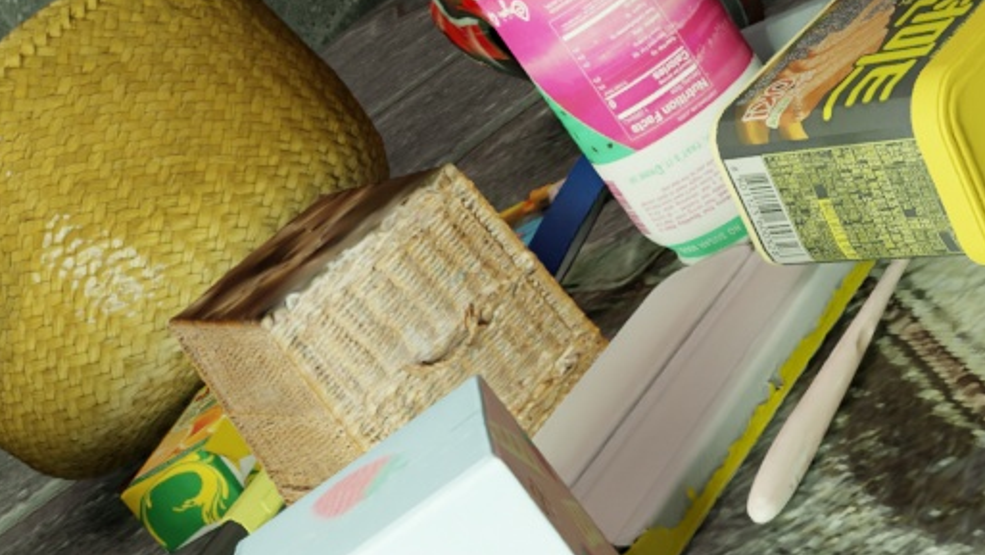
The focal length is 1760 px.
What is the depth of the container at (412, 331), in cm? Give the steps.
Opposite edges: (256, 459), (524, 244)
True size ≈ 15.3 cm
Apparent size = √((524 − 256)² + (459 − 244)²) = 344 px
Depth = focal length × true size ÷ apparent size = 1760 × 15.3 ÷ 344 = 78.3 cm
